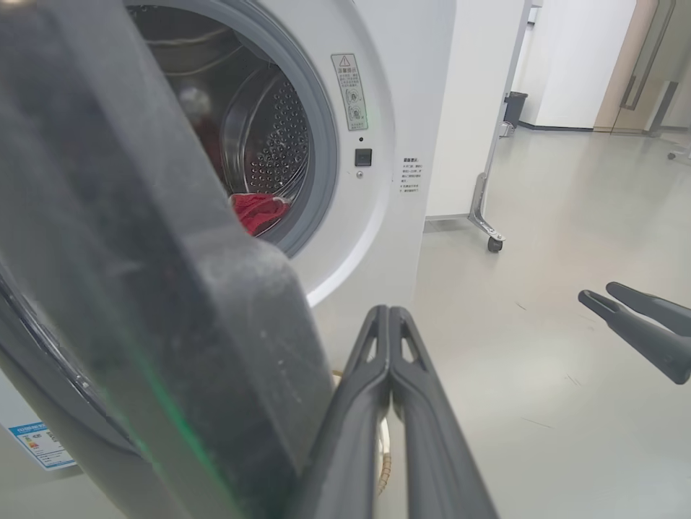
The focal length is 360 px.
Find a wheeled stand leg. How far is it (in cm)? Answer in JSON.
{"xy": [474, 217], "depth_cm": 127.8}
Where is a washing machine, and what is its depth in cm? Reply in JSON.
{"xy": [305, 78], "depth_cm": 34.6}
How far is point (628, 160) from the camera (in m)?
2.497
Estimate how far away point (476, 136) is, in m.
1.135
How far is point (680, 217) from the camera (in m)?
1.670
